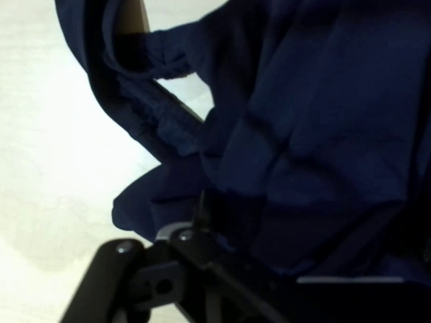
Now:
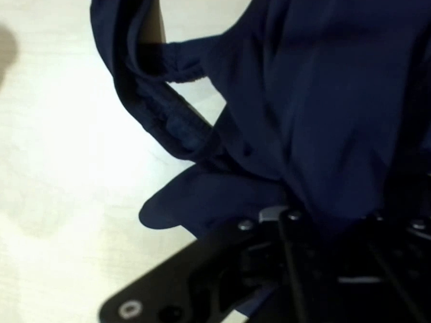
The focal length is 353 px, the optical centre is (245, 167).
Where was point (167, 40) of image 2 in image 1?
[150, 28]
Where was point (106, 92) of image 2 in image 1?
[80, 91]
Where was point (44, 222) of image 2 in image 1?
[18, 242]
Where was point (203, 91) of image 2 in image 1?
[196, 87]
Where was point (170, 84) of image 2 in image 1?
[158, 81]
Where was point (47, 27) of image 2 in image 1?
[9, 16]
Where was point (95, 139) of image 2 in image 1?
[71, 147]
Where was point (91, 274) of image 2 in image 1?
hidden
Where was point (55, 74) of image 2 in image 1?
[21, 71]
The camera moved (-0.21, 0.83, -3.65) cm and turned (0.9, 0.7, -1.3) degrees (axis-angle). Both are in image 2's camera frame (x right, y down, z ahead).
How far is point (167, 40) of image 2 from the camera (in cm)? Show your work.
Match in image 1: (150, 28)
Lens distortion: small
With the camera's turn undone = (150, 28) rotated by (-0.9, -0.7, 1.3) degrees = (149, 32)
Shift in x = 149 - 167 = -18 px
Pixels from centre = 149 - 245 = -96 px
Depth = (focal length · move right - pixels from centre · move ahead) / shift = (353 · (-0.21) - (-96) · (-3.65)) / (-18) = (-74.13 - 350.4) / (-18) = -424.53 / (-18) = 23.6 cm
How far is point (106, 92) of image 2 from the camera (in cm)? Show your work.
Match in image 1: (80, 91)
Lens distortion: small
With the camera's turn undone = (80, 91) rotated by (-0.9, -0.7, 1.3) degrees = (77, 93)
Shift in x = 77 - 106 = -29 px
Pixels from centre = 77 - 245 = -168 px
Depth = (focal length · move right - pixels from centre · move ahead) / shift = (353 · (-0.21) - (-168) · (-3.65)) / (-29) = (-74.13 - 613.2) / (-29) = -687.33 / (-29) = 23.7 cm
